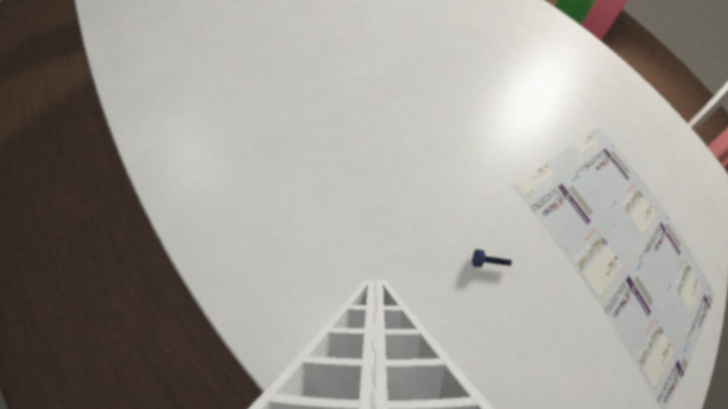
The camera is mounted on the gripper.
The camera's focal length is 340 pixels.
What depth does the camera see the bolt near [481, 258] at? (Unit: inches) 9.5 in.
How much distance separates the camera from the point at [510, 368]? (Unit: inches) 8.5 in.
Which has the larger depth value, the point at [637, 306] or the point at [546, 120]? The point at [546, 120].
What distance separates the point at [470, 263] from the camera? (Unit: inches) 10.0 in.
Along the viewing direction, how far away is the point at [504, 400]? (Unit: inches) 8.0 in.
